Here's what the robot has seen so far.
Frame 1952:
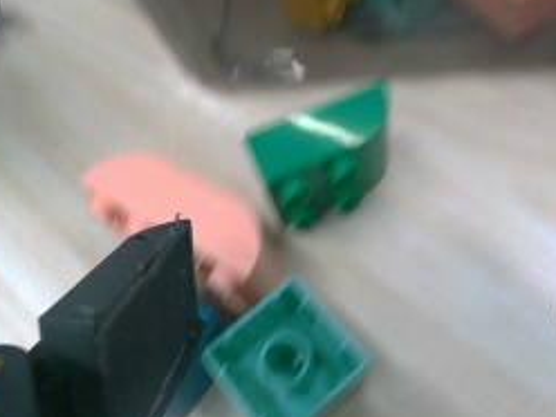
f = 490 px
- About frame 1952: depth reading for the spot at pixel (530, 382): 13.2 cm
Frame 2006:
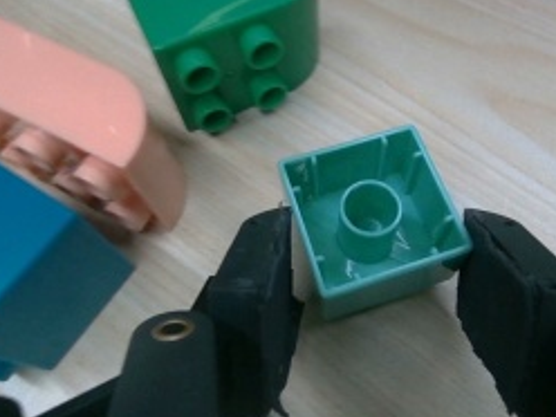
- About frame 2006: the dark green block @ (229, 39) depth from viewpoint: 11.6 cm
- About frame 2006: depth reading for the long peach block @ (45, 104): 10.6 cm
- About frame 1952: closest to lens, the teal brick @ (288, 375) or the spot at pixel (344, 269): the teal brick @ (288, 375)
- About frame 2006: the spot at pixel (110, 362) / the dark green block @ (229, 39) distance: 7.8 cm
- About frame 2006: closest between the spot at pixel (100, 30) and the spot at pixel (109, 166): the spot at pixel (109, 166)
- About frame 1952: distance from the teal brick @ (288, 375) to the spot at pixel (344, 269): 4.1 cm
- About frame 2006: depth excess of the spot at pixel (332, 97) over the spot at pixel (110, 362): 2.6 cm
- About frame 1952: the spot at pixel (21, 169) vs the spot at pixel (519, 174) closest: the spot at pixel (519, 174)
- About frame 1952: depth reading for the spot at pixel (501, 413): 13.0 cm
